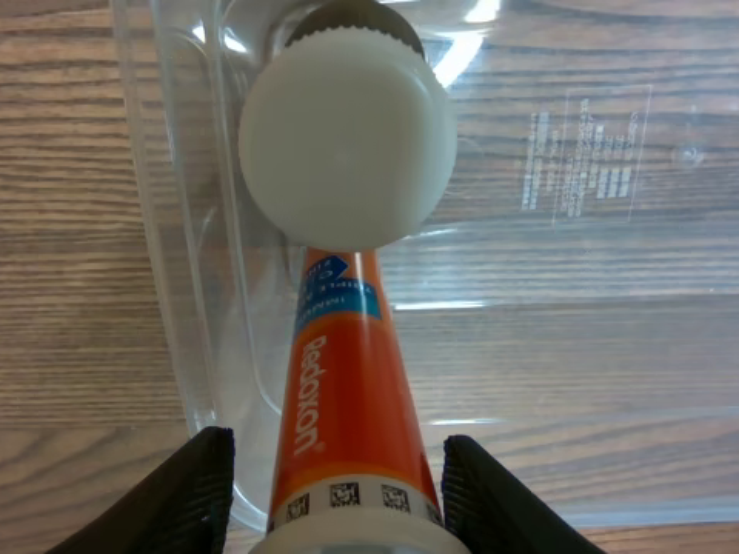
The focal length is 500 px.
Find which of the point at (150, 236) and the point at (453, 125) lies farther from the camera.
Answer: The point at (150, 236)
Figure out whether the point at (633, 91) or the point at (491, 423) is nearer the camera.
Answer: The point at (633, 91)
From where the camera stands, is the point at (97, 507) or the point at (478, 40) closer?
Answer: The point at (478, 40)
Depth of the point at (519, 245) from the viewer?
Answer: About 0.197 m
